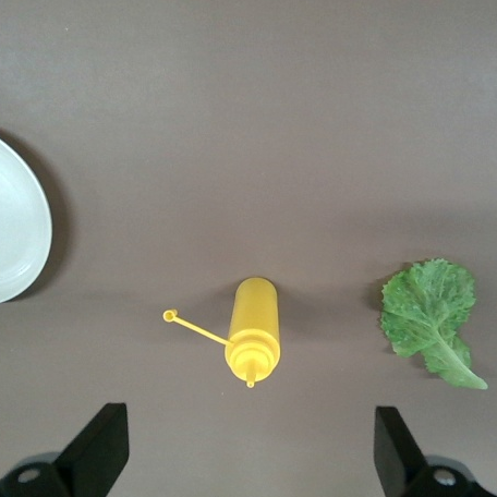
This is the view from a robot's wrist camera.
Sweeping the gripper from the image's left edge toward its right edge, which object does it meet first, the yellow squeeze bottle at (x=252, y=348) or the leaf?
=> the yellow squeeze bottle
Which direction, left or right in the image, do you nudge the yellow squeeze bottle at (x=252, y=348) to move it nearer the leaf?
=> right
